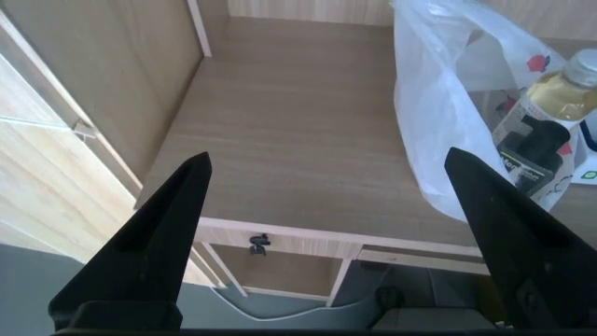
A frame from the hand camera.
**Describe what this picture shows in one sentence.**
A gripper with two black fingers reaches toward a wooden shelf where a bottle with a dark label sits by a white plastic bag with red markings.

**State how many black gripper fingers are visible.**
Two

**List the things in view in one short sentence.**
Two black gripper fingers, a wooden shelf, a white plastic bag, a bottle of yellowish liquid and a cable are in view.

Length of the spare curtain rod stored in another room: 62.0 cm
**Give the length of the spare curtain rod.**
62.0 cm

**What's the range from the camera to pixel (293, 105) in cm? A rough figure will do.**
51 centimetres

